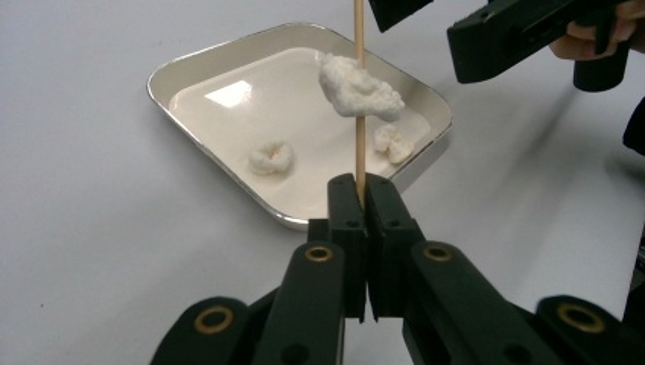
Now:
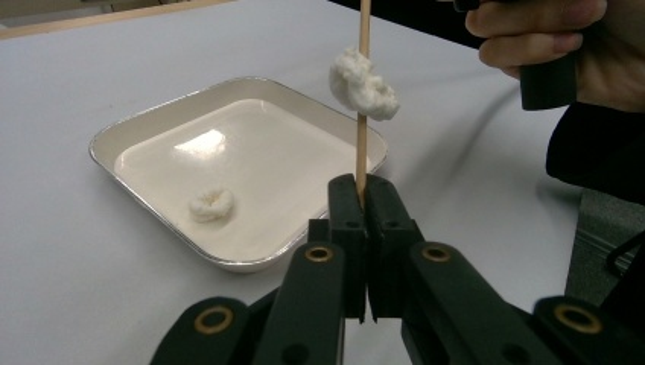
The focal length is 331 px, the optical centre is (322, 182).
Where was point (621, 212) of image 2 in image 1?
out of view
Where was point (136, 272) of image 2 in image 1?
[198, 219]
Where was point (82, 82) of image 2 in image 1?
[131, 14]
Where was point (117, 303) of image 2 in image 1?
[183, 248]
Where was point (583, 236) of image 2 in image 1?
hidden
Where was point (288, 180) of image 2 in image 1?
[346, 138]
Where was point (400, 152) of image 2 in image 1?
[462, 120]
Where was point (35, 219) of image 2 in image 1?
[97, 156]
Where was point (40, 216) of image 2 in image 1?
[101, 153]
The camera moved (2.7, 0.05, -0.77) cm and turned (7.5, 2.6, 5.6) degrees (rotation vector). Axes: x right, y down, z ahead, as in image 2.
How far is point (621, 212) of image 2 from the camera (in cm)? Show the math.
Same point in image 1: out of view, so can't triangulate
Depth by eye ~ 114.4 cm
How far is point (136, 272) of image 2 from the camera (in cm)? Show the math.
Same point in image 1: (198, 219)
Lens distortion: small
Without the rotation = (198, 219) rotated by (-7.5, -2.6, -5.6) degrees = (184, 278)
Parallax in x = 184 - 136 = 48 px
Pixels from centre = 184 - 322 = -138 px
Depth = (focal length * move right - pixels from centre * move ahead) / parallax = (331 * 2.7 - (-138) * (-0.77)) / 48 = (893.7 - 106.26) / 48 = 787.44 / 48 = 16.4 cm
